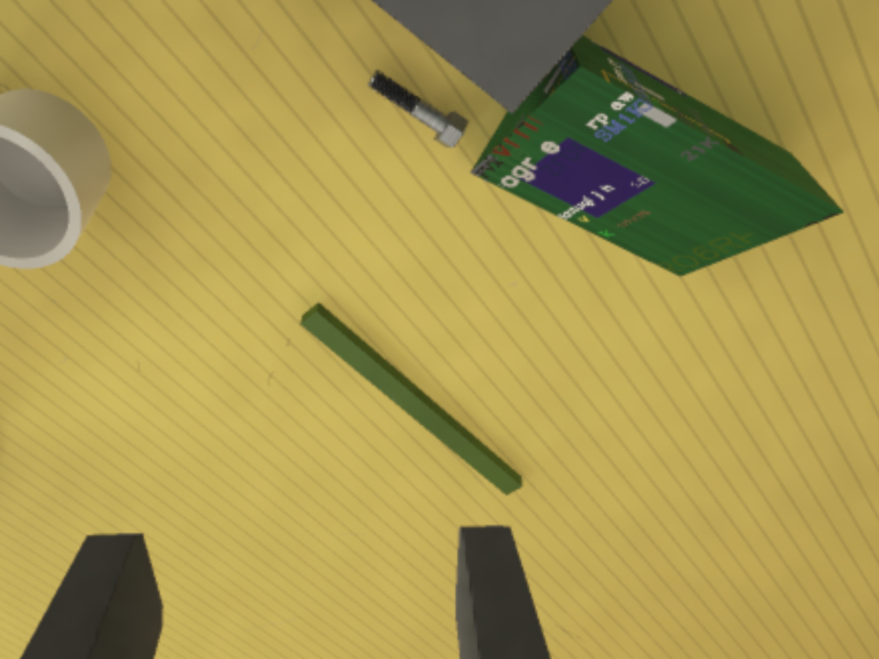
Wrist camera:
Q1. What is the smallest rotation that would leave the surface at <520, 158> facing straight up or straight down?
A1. 37°

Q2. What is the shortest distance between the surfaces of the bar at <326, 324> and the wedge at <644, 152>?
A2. 74 millimeters

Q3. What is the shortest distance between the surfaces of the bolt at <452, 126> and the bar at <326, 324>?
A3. 77 millimeters

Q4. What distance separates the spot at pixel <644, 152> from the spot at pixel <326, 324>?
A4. 125 millimeters

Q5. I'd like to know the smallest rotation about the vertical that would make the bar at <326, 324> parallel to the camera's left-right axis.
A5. 49°

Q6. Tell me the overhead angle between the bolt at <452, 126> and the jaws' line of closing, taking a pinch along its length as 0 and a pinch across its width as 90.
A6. 33°

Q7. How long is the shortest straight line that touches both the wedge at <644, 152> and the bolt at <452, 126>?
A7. 10 millimeters

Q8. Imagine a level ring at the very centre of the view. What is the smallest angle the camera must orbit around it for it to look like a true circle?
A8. 37°

